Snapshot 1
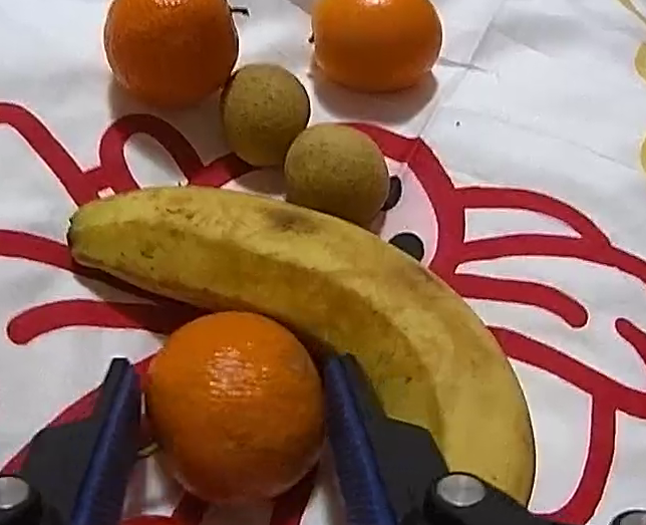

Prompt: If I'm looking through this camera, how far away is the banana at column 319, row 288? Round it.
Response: 0.13 m.

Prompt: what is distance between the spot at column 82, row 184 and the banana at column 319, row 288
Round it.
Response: 0.07 m.

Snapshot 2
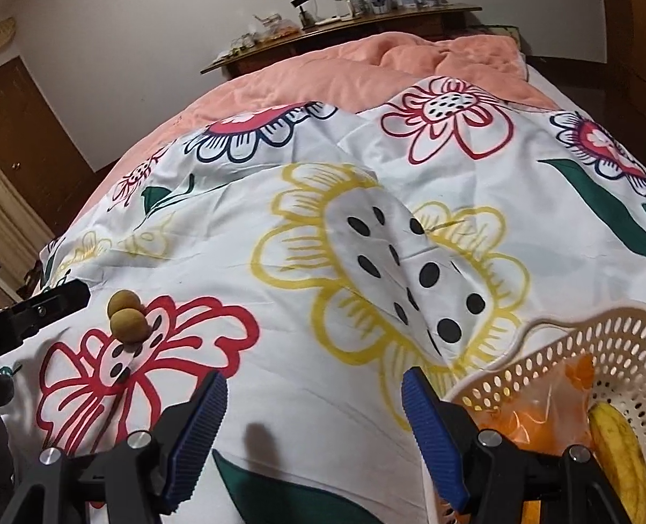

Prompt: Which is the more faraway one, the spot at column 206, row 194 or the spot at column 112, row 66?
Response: The spot at column 112, row 66.

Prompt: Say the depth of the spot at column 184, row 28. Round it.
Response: 2.12 m.

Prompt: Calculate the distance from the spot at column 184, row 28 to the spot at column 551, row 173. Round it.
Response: 3.02 m.

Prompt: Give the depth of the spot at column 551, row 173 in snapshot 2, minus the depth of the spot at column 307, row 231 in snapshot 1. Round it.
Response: 0.12 m.

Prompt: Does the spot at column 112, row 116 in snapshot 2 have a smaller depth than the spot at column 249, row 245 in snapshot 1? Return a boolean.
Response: False

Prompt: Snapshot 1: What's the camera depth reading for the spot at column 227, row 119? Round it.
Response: 0.16 m.

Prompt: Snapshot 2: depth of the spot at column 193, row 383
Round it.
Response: 0.15 m.

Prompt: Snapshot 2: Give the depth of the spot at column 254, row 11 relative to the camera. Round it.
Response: 2.05 m.

